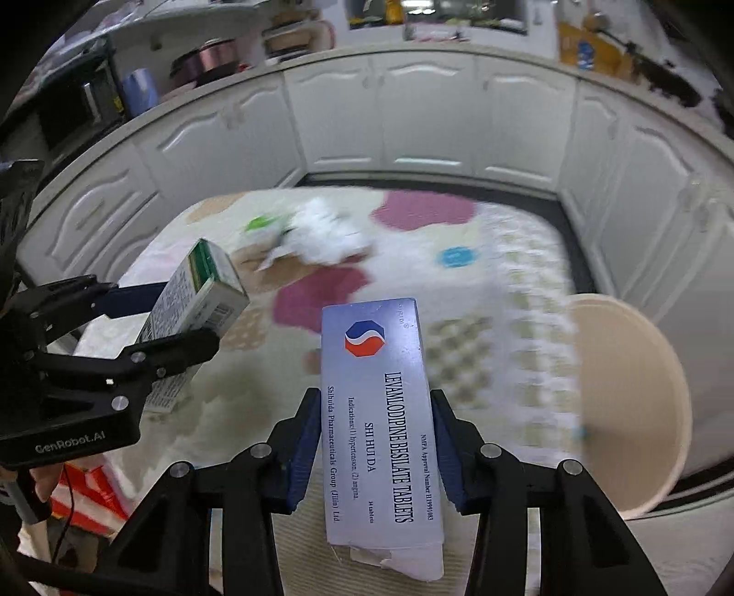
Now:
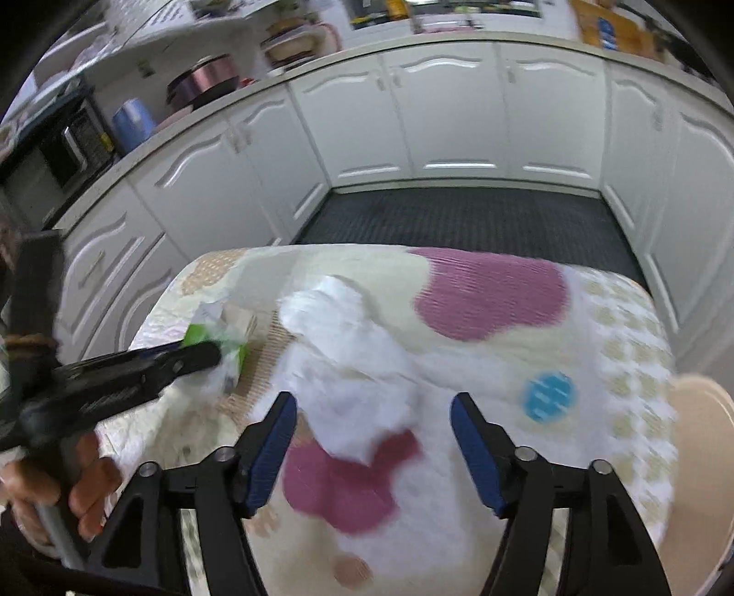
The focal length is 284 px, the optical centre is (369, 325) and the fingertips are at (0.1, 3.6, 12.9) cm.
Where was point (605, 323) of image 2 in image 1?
[504, 228]
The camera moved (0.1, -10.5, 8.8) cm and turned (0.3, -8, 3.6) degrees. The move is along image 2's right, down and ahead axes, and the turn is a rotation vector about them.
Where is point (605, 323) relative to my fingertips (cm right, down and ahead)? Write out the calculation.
Same point in image 1: (504, 228)
Lens distortion: too large to triangulate
Estimated depth ≈ 14.3 cm
Right of the camera ≈ 16.0 cm
Down from the camera ≈ -0.1 cm
Offset = (right, down, depth) - fingertips = (16.0, -0.1, 14.3) - (0.1, 3.6, 12.9) = (15.9, -3.7, 1.4) cm
Would the fingertips close on that exact spot? no
